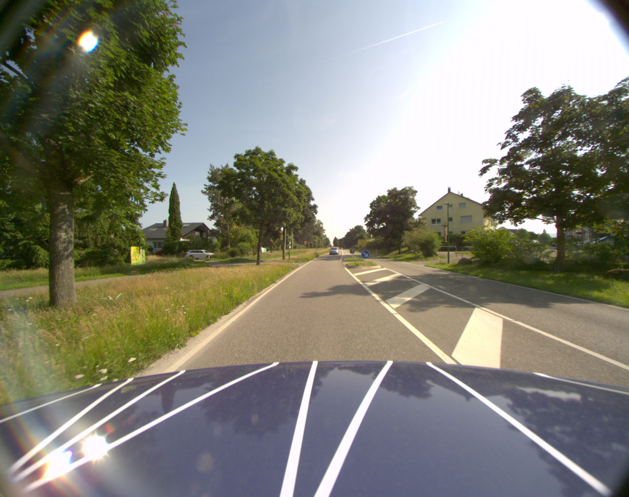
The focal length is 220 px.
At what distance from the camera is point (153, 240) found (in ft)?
146

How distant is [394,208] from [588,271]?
67.5ft

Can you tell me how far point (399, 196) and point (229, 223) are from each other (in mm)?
26729

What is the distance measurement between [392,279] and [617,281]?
791 cm

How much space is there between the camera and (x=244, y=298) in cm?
678

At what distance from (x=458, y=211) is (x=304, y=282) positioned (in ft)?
138

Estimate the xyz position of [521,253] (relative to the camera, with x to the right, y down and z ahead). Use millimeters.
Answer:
(11681, 155, 12513)

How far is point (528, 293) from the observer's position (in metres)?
7.74

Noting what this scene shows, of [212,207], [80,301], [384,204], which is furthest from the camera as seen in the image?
[212,207]

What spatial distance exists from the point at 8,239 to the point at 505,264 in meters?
28.4

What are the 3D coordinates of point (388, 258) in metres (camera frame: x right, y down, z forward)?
(9.43, 0.99, 28.57)

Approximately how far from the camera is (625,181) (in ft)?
26.7

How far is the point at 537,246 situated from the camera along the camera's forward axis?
1217cm

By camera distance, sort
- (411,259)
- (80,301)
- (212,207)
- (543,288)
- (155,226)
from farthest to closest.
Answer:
1. (155,226)
2. (212,207)
3. (411,259)
4. (543,288)
5. (80,301)

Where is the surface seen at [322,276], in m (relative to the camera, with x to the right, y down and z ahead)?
(0.41, 1.44, 12.50)

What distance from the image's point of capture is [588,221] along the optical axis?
9234 millimetres

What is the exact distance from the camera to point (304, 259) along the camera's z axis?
25.3 m

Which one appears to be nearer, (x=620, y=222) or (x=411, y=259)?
(x=620, y=222)

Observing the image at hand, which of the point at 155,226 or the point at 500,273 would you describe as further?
the point at 155,226

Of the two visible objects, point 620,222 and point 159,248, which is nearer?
point 620,222

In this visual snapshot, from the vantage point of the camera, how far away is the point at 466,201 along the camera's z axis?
132ft

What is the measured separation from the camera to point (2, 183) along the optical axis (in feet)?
17.9

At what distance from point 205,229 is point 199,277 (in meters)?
50.9
